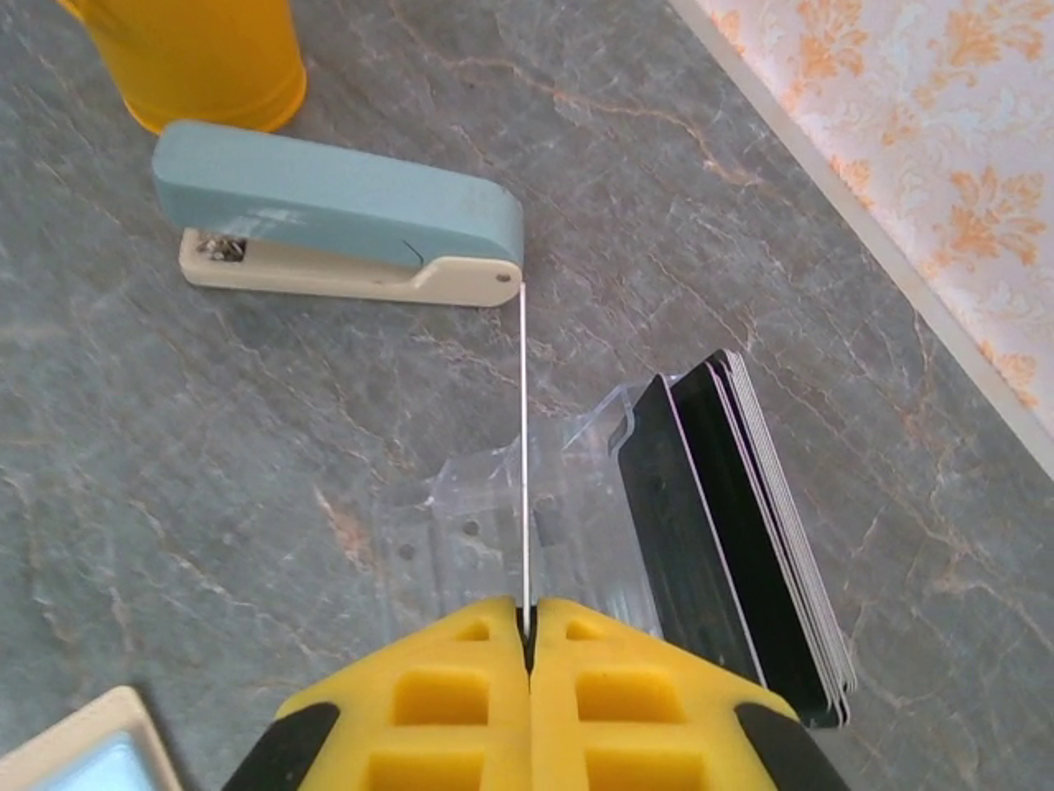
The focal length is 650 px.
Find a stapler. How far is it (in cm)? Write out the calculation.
Location: (287, 215)
Endpoints: (160, 200), (523, 230)
Apparent span = sqrt((523 - 160)**2 + (230 - 200)**2) = 364 px
Real span ~ 14.3 cm
Distance from the camera = focal length * real span / apparent span = 650 * 14.3 / 364 = 25.5 cm
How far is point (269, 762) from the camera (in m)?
0.054
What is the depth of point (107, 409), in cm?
26.2
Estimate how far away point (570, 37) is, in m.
0.398
